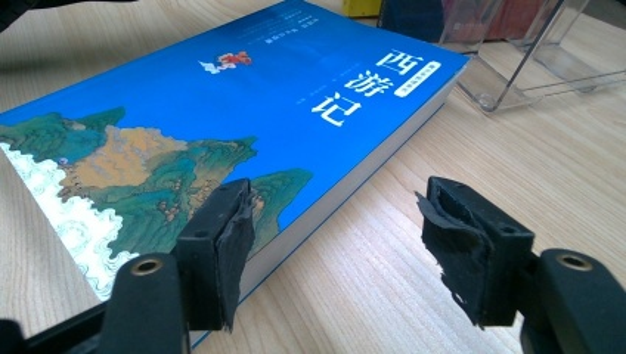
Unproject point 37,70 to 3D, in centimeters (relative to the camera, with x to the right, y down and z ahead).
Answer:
(-22.1, -8.7, 25.7)

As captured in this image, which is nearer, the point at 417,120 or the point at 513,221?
the point at 513,221

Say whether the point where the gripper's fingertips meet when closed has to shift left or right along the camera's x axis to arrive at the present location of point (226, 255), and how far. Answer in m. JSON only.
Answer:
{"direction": "left", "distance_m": 0.029}

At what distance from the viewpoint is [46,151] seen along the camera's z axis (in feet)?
0.52

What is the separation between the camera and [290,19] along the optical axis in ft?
0.86

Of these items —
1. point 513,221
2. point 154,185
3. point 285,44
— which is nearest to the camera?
point 513,221

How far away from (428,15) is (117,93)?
27.1 centimetres

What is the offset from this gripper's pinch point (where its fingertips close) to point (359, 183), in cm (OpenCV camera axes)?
(1.9, -0.5, 7.7)

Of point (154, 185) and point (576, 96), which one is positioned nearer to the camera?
point (154, 185)

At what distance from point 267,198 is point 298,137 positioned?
4.3cm

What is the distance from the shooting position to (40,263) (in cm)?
15.5

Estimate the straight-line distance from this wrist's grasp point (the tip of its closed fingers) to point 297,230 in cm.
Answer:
4.5

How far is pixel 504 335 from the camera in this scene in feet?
0.46

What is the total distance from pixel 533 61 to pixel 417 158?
0.626ft

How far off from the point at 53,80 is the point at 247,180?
0.25 meters

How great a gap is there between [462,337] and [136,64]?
24.8cm

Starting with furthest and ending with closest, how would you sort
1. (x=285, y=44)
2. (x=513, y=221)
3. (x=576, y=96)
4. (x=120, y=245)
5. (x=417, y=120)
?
(x=576, y=96)
(x=285, y=44)
(x=417, y=120)
(x=120, y=245)
(x=513, y=221)

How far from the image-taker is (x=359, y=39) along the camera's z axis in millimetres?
239

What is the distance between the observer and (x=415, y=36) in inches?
12.25

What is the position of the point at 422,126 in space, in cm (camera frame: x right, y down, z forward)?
(8.2, -3.8, 23.4)

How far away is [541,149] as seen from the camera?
224 mm

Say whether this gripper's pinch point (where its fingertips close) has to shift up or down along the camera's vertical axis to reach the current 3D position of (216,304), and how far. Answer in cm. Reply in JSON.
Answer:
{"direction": "down", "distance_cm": 2.0}

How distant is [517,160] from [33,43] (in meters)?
0.41

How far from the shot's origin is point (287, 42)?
0.24 meters

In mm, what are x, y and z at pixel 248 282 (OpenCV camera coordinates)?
(-28, 47, 143)

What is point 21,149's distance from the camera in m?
0.16
